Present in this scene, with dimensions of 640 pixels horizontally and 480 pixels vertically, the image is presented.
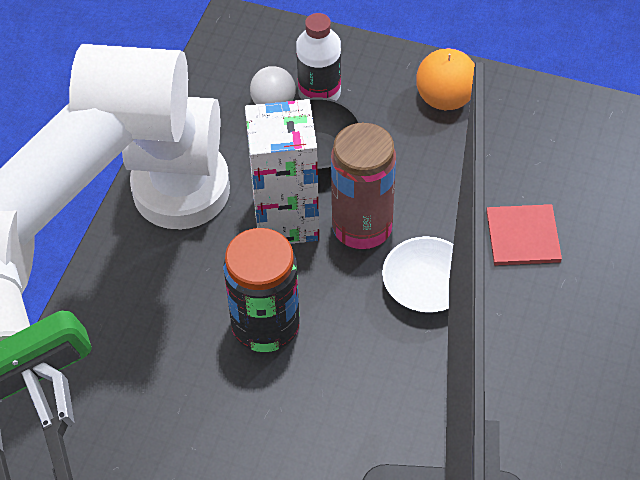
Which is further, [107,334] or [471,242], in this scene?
[107,334]

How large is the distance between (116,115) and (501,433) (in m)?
0.53

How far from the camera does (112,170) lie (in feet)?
9.08

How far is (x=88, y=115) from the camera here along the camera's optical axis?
124.3 cm

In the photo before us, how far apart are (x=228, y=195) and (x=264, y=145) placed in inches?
7.37

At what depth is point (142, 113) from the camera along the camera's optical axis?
1.24 m

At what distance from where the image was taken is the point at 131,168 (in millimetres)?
1501

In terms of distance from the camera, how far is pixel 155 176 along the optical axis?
1.53 m

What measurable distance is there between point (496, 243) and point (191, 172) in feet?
1.18

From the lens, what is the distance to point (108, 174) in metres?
2.76

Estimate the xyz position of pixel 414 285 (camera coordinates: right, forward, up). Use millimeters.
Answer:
(108, 1512, -52)

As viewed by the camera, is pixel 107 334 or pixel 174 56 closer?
pixel 174 56

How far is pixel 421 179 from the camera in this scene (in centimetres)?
160.3

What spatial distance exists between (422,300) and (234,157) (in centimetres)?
30.5

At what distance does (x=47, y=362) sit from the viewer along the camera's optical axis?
1143mm

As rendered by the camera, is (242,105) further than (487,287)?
Yes

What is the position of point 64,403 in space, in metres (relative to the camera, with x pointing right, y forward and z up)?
(-0.213, 1.109, -0.136)
